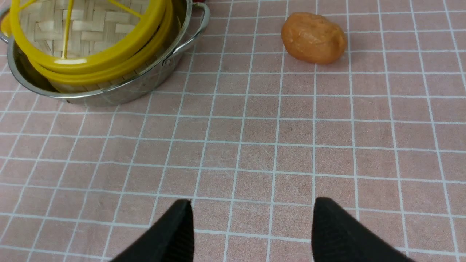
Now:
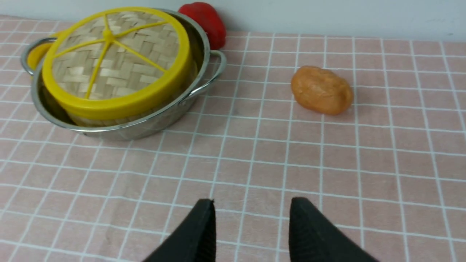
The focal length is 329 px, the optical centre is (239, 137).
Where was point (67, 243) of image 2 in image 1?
[61, 211]
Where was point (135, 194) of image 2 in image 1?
[126, 157]
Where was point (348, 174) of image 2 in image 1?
[343, 124]
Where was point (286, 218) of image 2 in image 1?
[280, 172]
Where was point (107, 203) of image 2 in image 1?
[99, 168]
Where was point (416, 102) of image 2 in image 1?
[412, 45]
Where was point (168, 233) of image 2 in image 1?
[162, 194]
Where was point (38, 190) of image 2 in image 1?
[28, 161]
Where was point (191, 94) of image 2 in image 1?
[175, 51]
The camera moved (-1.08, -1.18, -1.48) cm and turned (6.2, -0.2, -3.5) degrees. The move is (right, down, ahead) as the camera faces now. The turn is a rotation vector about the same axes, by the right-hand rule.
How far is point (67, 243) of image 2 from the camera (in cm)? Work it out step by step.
In image 1: (61, 211)
Lens distortion: small
Without the rotation = (61, 211) rotated by (-6.2, 0.2, 3.5) degrees = (52, 238)
Parallax in x = 52 - 67 = -15 px
Pixels from centre = 52 - 239 = -187 px
Depth = (focal length * move right - pixels from centre * move ahead) / parallax = (329 * (-1.08) - (-187) * (-1.48)) / (-15) = (-355.32 - 276.76) / (-15) = -632.08 / (-15) = 42.1 cm
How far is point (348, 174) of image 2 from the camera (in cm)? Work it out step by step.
In image 1: (343, 124)
Lens distortion: small
Without the rotation = (343, 124) rotated by (-6.2, 0.2, 3.5) degrees = (344, 166)
Parallax in y = 166 - 174 = -8 px, too small to triangulate
Depth by eye ≈ 44.4 cm
